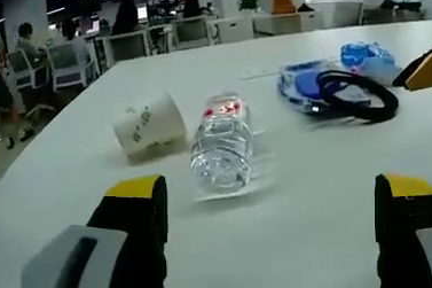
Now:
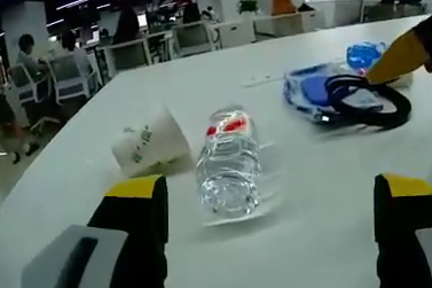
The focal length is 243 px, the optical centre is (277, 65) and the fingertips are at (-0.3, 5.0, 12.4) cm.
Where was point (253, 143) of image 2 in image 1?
[246, 128]
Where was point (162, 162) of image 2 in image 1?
[159, 143]
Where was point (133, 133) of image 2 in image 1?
[134, 114]
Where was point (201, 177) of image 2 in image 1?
[195, 154]
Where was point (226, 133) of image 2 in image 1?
[221, 115]
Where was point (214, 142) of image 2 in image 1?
[210, 122]
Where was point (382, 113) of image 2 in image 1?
[370, 107]
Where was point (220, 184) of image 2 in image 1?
[213, 157]
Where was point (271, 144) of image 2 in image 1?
[263, 130]
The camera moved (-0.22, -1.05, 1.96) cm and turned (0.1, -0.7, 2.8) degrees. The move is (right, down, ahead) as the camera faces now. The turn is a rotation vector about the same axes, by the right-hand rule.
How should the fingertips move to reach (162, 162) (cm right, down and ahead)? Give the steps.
In image 1: (159, 143)
Lens distortion: too large to triangulate
Depth by eye ≈ 23.9 cm
Right of the camera ≈ -13.2 cm
Down from the camera ≈ 11.1 cm
Offset = (right, down, depth) - fingertips = (-13.2, 11.1, 23.9) - (-0.3, 5.0, 12.4) = (-12.9, 6.1, 11.5) cm
Is that point where the fingertips would close? no
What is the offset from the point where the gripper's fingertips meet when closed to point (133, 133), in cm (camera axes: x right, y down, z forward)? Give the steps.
In image 1: (134, 114)
Lens distortion: too large to triangulate
Depth by eye ≈ 23.3 cm
Right of the camera ≈ -16.4 cm
Down from the camera ≈ 7.8 cm
Offset = (right, down, depth) - fingertips = (-16.4, 7.8, 23.3) - (-0.3, 5.0, 12.4) = (-16.1, 2.8, 10.9) cm
Is that point where the fingertips would close? no
